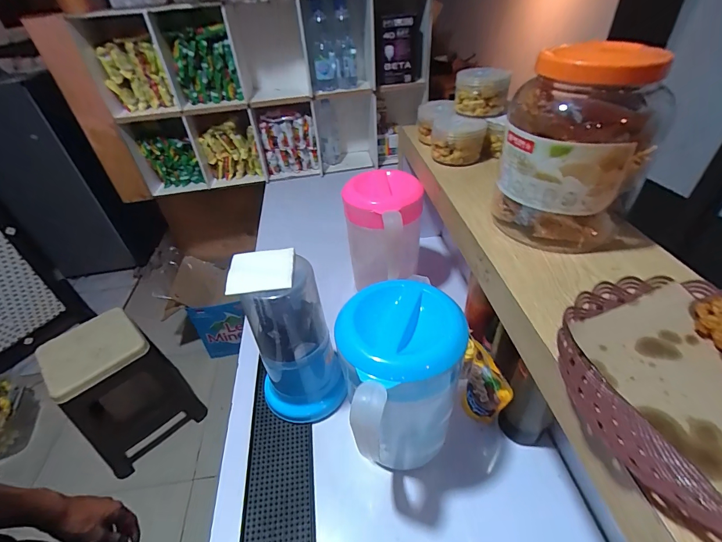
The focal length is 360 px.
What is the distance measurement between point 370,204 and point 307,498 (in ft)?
1.543

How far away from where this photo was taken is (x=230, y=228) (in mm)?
1579

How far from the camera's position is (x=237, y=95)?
1102 millimetres

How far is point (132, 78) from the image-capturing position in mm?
1036

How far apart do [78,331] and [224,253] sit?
0.622 meters

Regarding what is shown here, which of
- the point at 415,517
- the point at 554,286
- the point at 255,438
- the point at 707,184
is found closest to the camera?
the point at 554,286

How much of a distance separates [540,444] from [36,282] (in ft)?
6.806

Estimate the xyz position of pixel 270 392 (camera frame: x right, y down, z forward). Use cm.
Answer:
(-15.2, 20.2, 59.7)

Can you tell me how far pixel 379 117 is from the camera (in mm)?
1336

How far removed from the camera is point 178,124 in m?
1.122

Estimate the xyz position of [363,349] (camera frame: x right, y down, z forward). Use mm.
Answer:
(3, 87, 393)

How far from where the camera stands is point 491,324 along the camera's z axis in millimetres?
619

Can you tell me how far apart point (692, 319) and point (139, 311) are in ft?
7.049

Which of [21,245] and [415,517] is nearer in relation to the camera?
[415,517]

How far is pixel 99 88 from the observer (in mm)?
1021

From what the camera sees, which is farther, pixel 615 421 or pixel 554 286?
pixel 554 286

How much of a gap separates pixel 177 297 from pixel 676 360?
5.058ft

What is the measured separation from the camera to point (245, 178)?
4.161 feet

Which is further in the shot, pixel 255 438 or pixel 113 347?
pixel 113 347

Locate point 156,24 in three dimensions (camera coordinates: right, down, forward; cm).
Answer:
(-53.1, -63.9, 92.9)

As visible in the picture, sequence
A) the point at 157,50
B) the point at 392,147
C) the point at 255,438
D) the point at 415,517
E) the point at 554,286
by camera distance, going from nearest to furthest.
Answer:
the point at 554,286, the point at 415,517, the point at 255,438, the point at 157,50, the point at 392,147

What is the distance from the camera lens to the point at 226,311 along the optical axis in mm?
1483

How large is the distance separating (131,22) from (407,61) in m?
0.778
